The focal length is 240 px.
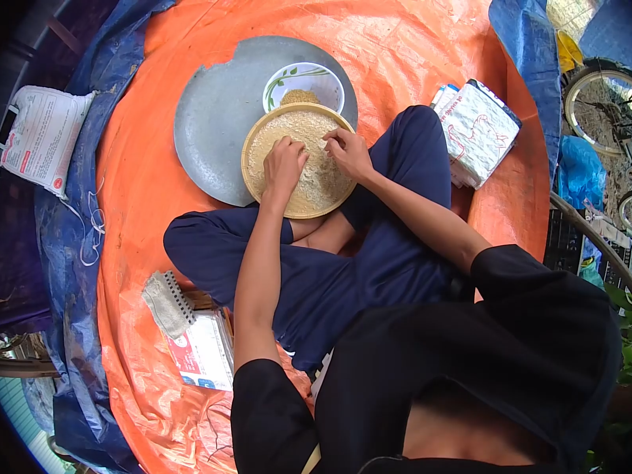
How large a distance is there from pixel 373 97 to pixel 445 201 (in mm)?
371

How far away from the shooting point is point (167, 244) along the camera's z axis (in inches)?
17.65

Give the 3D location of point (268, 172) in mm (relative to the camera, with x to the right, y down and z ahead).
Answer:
(-95, -127, 466)

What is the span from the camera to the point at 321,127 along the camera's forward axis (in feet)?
1.735

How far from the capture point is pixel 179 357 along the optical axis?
58.0 centimetres

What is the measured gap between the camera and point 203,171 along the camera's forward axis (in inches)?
22.70

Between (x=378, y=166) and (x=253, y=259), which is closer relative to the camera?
(x=253, y=259)

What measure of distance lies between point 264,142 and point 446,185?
1.374 ft

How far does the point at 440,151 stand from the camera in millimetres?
454

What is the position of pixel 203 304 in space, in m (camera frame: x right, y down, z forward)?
(-0.313, 0.186, 0.605)

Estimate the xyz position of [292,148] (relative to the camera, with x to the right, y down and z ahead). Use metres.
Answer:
(-0.048, -0.172, 0.454)

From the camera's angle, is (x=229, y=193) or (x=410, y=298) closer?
(x=410, y=298)

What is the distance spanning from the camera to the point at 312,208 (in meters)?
0.549

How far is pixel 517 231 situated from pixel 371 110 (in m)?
0.532

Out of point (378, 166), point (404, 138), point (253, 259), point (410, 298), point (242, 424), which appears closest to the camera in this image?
point (242, 424)

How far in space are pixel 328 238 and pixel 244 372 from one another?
35.4 centimetres

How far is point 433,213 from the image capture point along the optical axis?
14.66 inches

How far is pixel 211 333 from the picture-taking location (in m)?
0.556

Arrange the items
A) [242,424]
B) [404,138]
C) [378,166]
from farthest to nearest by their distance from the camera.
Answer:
[378,166]
[404,138]
[242,424]

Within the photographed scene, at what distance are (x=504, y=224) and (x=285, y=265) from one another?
572mm

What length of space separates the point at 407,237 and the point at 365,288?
0.131 m

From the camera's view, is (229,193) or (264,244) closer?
(264,244)

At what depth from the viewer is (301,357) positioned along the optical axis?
39.0 cm
